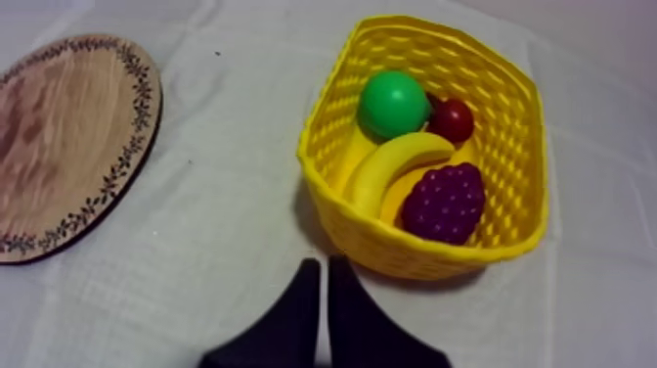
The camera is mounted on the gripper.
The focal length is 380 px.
**Check whether the banana at (396, 161) lies at a greater depth than the yellow basket at (420, 256). (yes/no)**
yes

**Camera distance of the green round fruit at (393, 104)? Give it in cm. Roughly is fine.**
34

**Would you say the small red fruit at (452, 118) lies more than 70cm from where the camera is? (yes/no)**
no

**Where along the depth axis is pixel (303, 229), counting from the camera? Give it in cm. Roughly is fine.**
31

